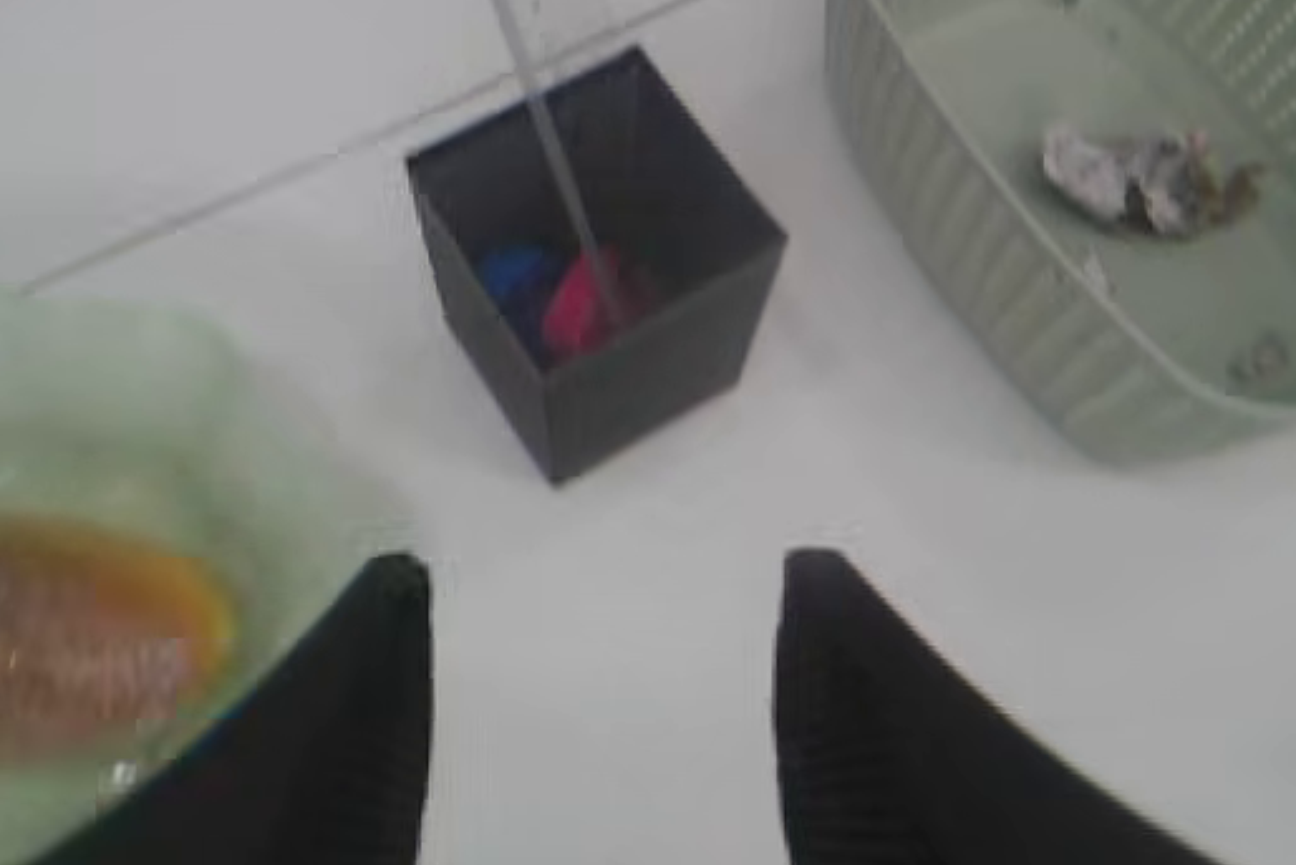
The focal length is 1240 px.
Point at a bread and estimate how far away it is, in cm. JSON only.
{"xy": [21, 634], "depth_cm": 30.8}
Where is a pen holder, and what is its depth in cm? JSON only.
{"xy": [616, 366], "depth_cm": 30.9}
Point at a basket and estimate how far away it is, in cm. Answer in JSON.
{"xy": [961, 157], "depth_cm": 33.9}
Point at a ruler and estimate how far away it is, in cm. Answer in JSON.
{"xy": [558, 102], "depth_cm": 32.7}
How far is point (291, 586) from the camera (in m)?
0.348
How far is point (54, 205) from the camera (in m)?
0.430
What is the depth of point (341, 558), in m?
0.339
